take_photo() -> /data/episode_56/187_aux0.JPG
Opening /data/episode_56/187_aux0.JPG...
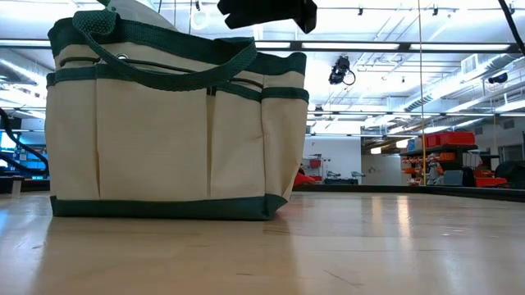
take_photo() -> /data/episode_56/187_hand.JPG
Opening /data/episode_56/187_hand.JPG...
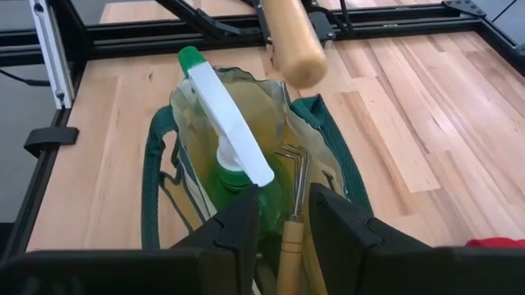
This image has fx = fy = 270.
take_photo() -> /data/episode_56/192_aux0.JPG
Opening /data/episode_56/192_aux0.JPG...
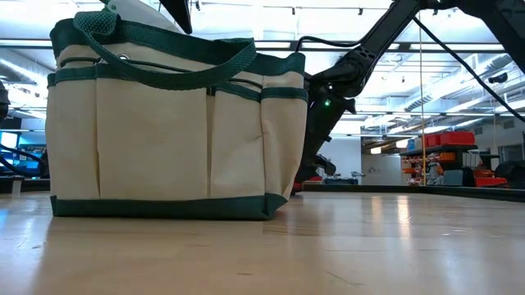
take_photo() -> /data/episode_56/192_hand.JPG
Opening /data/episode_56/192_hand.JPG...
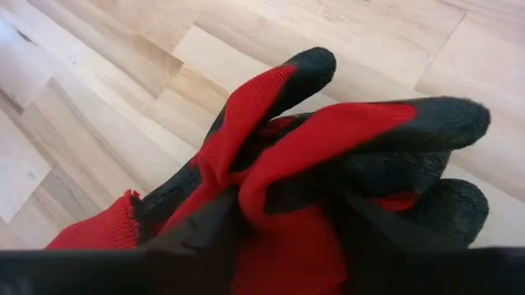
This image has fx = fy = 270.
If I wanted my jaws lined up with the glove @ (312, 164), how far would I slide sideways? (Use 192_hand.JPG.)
Right by 0.4 centimeters.

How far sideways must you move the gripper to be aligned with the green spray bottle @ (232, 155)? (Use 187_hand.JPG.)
Left by 2.7 centimeters.

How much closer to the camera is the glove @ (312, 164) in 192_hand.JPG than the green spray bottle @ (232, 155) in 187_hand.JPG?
8.3 centimeters.

